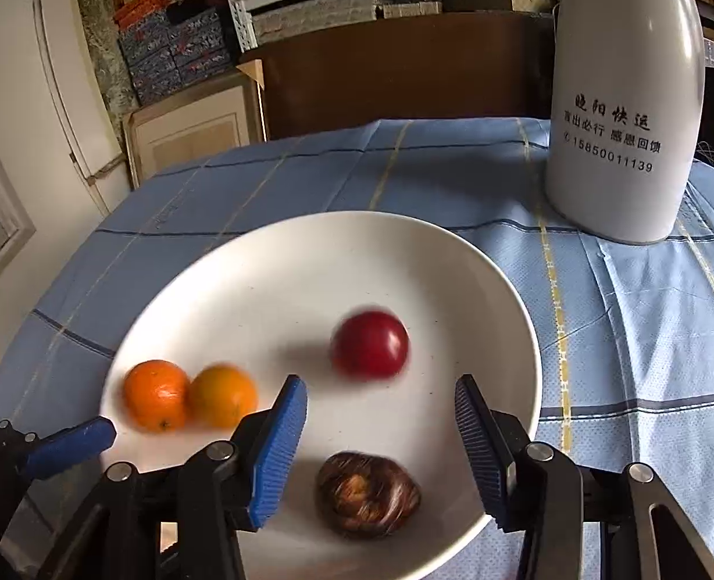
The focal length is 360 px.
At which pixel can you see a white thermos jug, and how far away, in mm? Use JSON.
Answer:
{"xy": [627, 89], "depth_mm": 163}

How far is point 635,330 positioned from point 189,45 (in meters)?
1.45

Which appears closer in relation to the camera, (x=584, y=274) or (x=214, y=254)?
(x=584, y=274)

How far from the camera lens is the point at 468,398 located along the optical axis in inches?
4.05

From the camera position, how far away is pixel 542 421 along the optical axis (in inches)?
6.24

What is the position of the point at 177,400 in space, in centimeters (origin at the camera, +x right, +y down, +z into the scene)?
(-9.8, 5.9, 17.0)

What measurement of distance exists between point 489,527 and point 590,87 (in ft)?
0.93

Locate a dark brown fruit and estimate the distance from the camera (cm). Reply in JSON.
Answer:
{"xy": [368, 493], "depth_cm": 12.6}

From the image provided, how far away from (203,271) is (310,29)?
99.4 cm

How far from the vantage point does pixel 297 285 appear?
0.26 metres

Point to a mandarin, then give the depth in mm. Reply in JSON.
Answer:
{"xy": [156, 394], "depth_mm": 164}

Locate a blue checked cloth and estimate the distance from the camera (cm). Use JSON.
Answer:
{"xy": [670, 337], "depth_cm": 16.5}

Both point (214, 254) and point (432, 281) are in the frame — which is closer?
point (432, 281)

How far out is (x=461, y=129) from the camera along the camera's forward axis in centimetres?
42.2

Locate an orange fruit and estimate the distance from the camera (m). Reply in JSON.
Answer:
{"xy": [222, 394], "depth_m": 0.167}

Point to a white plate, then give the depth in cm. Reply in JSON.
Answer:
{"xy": [241, 292], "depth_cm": 26.0}

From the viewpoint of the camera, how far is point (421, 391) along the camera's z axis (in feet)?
0.60

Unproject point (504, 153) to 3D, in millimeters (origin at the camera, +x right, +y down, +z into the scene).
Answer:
(165, -156, 359)

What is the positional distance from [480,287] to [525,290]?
4.9 centimetres

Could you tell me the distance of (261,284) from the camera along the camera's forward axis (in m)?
0.26

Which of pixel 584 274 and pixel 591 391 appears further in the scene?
pixel 584 274

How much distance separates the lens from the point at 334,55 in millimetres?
882

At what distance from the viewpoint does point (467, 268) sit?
209mm
